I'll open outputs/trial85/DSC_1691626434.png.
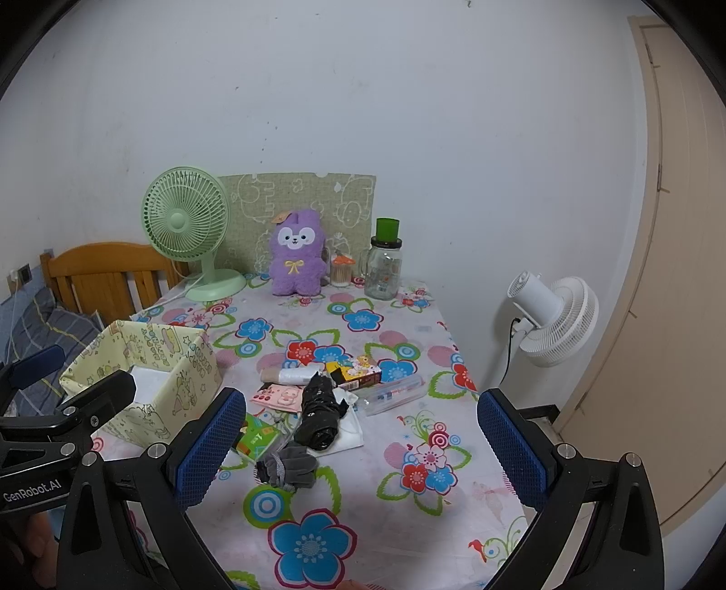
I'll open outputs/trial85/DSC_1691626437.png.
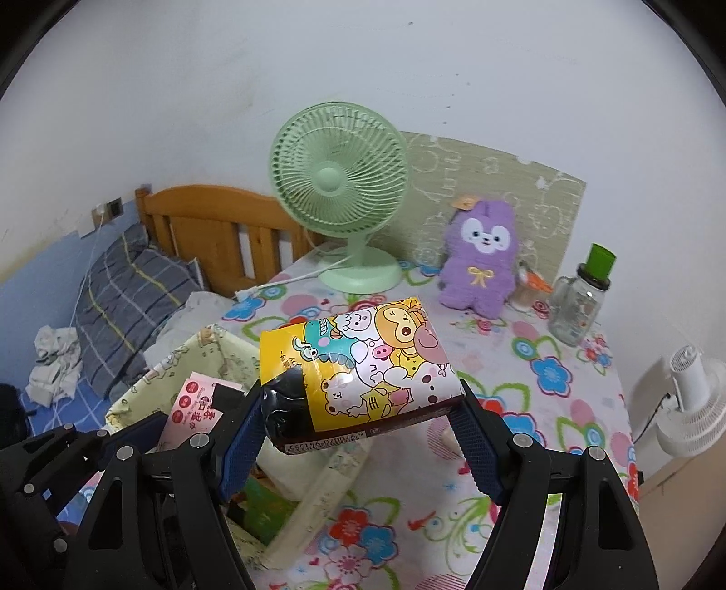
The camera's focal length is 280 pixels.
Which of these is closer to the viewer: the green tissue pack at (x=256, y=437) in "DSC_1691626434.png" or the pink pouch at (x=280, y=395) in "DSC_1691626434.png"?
the green tissue pack

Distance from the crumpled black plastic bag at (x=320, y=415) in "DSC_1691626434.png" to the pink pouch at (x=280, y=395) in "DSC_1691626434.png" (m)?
around 0.105 metres

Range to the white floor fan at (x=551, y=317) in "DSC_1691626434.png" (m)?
around 0.641 metres

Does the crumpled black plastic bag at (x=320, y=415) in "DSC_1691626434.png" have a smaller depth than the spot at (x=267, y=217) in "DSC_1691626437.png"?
yes

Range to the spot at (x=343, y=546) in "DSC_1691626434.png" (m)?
around 0.199 metres

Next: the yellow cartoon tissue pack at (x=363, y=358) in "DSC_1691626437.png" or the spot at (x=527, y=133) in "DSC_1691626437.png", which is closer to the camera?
the yellow cartoon tissue pack at (x=363, y=358) in "DSC_1691626437.png"

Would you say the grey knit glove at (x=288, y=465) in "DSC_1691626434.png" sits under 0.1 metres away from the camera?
no

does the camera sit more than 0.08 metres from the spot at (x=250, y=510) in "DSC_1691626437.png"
yes

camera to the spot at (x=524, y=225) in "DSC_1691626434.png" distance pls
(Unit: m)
around 0.721 metres

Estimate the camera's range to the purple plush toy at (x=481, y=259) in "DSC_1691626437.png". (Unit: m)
around 0.441 metres

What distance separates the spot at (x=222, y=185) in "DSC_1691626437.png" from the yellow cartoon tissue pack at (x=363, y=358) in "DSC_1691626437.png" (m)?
around 0.844 metres

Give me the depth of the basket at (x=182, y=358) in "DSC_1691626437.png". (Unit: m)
around 0.240 metres

